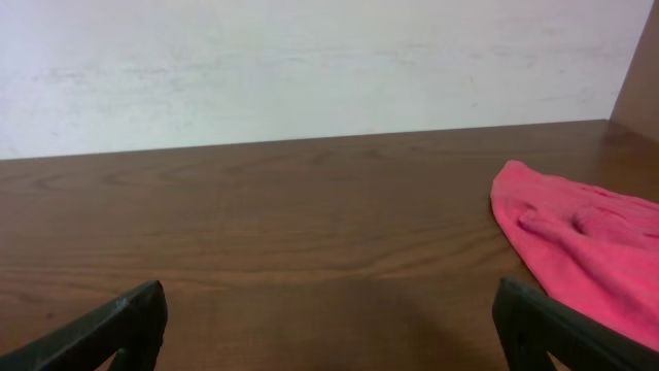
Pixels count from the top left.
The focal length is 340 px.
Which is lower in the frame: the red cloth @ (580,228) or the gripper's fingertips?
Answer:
The gripper's fingertips.
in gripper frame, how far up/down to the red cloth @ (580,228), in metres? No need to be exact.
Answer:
0.12 metres down.
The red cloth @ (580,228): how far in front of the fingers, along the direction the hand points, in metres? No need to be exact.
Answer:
0.24 metres forward.
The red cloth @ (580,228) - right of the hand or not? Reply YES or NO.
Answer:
YES.
